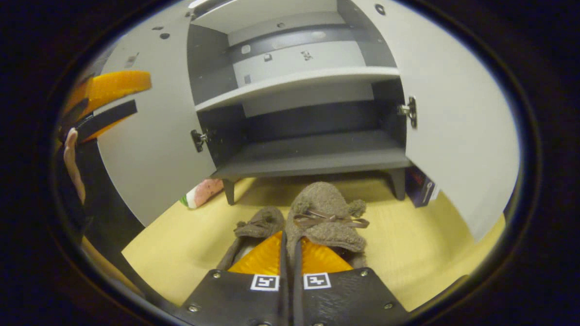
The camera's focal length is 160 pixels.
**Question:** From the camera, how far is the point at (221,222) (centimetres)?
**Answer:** 33.8 centimetres.

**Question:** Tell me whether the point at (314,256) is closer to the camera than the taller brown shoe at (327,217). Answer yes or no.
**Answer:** Yes.

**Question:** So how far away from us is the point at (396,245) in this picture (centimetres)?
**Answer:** 19.3 centimetres.

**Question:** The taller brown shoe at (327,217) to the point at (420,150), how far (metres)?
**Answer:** 0.206 metres.

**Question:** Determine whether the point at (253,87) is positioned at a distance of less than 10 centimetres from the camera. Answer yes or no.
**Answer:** No.

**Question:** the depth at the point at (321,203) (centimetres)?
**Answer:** 15.5 centimetres.

